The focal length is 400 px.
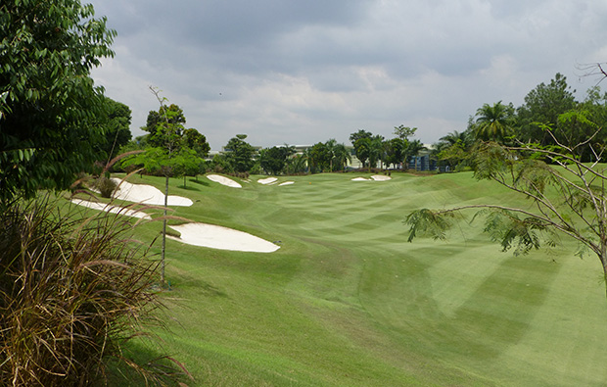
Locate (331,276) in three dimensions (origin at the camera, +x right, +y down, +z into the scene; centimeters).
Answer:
(113, 336, 1602)

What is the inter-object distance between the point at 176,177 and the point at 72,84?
43636 millimetres

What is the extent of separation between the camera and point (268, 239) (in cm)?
1958

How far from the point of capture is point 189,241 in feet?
57.5

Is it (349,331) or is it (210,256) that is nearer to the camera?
(349,331)

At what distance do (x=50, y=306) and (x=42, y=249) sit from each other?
2.44ft

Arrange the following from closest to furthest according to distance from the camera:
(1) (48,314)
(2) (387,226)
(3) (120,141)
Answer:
(1) (48,314) < (2) (387,226) < (3) (120,141)

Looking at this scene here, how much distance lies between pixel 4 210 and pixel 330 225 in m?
26.2

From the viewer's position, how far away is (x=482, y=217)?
2966 centimetres

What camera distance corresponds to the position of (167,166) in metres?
12.0

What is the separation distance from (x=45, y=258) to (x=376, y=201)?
37924 millimetres

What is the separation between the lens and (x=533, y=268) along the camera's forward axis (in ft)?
58.6

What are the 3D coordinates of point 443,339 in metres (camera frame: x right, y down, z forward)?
(4.01, 4.20, 11.41)

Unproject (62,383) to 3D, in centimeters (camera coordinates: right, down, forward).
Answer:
(-213, 168, 350)

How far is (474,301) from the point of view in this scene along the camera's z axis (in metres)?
14.4

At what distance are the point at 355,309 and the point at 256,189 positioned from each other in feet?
142

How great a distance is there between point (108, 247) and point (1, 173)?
1.53 metres

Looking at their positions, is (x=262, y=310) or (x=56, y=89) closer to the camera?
(x=56, y=89)

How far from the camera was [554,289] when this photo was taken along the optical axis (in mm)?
15430

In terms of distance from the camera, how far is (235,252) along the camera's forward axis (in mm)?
16625

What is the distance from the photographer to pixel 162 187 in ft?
106

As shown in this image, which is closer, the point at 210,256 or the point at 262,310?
the point at 262,310

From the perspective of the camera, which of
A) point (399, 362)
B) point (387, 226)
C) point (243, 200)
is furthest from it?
point (243, 200)
